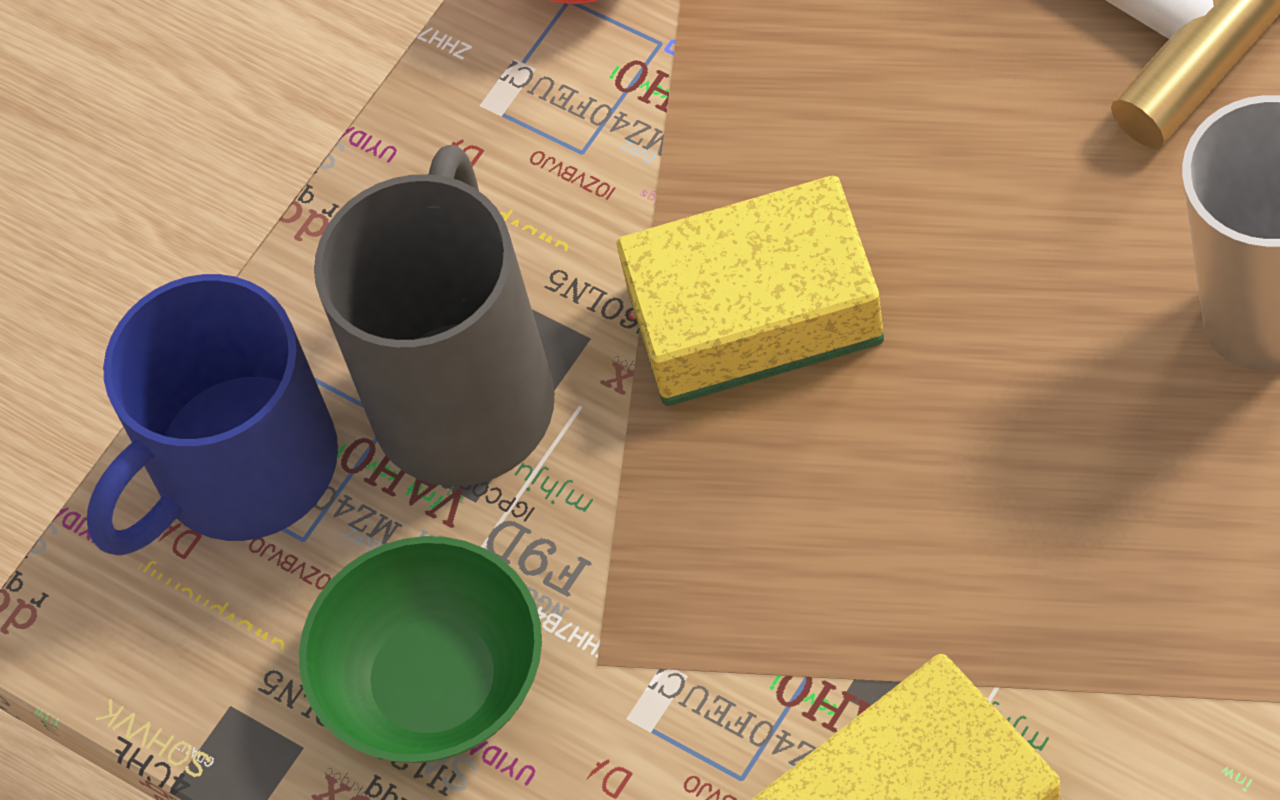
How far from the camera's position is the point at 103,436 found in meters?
2.302

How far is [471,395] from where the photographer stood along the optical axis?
1343 mm

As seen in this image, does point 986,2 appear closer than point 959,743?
No

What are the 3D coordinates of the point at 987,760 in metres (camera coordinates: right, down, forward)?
(0.128, 0.133, 1.293)

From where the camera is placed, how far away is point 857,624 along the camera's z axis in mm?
1354

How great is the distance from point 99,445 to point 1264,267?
116.2 centimetres

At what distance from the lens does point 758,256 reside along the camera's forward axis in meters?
1.391

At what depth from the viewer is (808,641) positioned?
135.3 cm

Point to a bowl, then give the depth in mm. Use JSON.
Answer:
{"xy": [420, 649], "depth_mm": 1367}

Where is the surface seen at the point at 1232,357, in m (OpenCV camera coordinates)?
(0.233, -0.017, 1.383)

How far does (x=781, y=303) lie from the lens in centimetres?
137.9

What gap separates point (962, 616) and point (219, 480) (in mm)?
291

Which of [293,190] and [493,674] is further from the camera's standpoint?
[293,190]

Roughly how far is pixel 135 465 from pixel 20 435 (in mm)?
989

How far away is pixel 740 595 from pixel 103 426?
1.020 m

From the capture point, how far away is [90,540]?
1.412m

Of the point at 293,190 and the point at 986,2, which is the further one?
the point at 293,190

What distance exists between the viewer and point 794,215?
139.8cm
